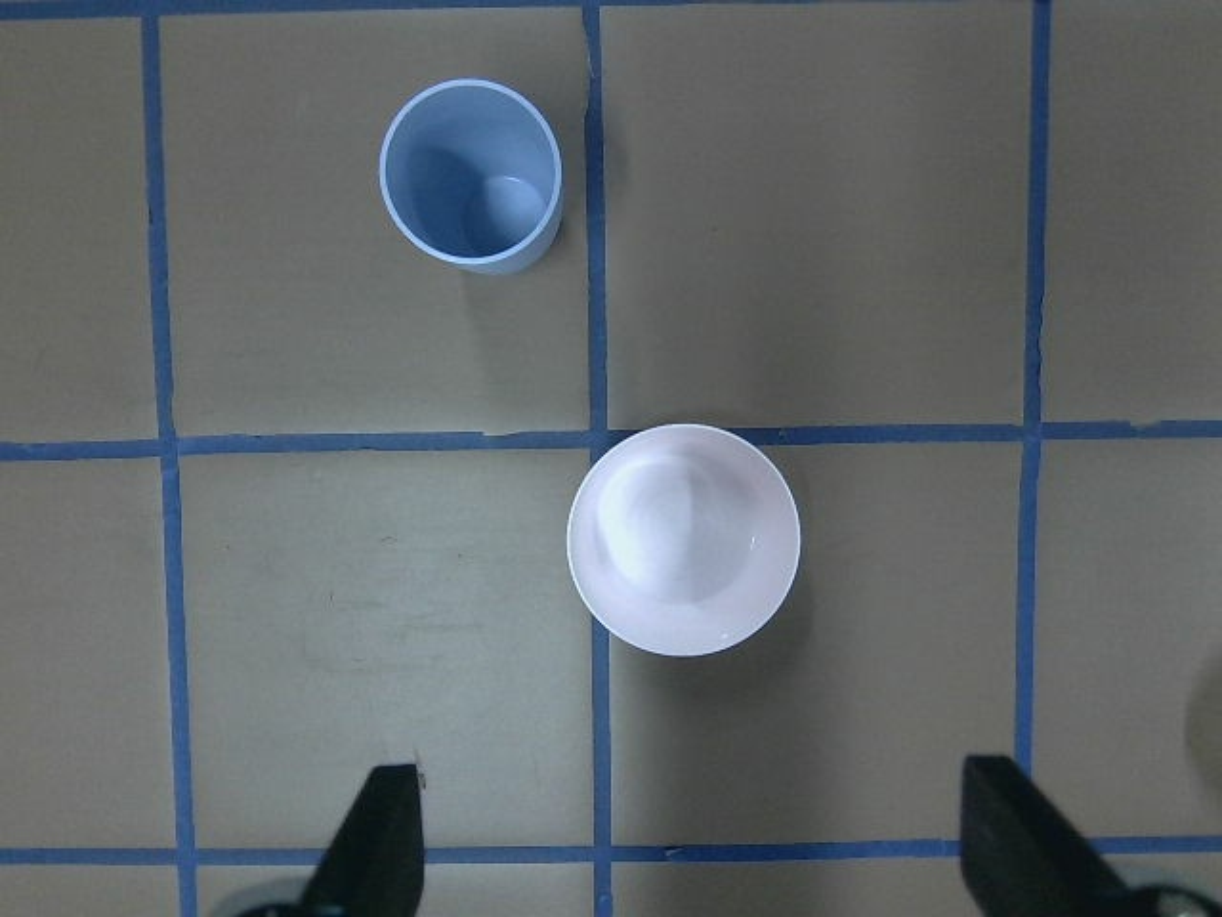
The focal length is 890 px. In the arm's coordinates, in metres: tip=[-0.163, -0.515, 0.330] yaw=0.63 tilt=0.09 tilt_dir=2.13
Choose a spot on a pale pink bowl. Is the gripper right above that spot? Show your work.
Pale pink bowl: pixel (682, 541)
Spot straight below the gripper: (640, 550)
Offset right in the picture ~ 0.024 m
Offset up in the picture ~ 0.005 m
Picture right, in the arm's axes = (cos(yaw), sin(yaw)) = (cos(0.63), sin(0.63)) = (0.808, 0.589)
Picture up, in the arm's axes = (-sin(yaw), cos(yaw)) = (-0.589, 0.808)
Move = offset right * picture right + offset up * picture up = 0.024 * (0.808, 0.589) + 0.005 * (-0.589, 0.808) = (0.016, 0.018) m
Goal = tip + move = (-0.163, -0.515) + (0.016, 0.018) = (-0.147, -0.497) m
Length of the move = sqrt(0.016**2 + 0.018**2) = 0.024 m
Lined up (within 0.02 m)? 0.024 >= 0.02, so no
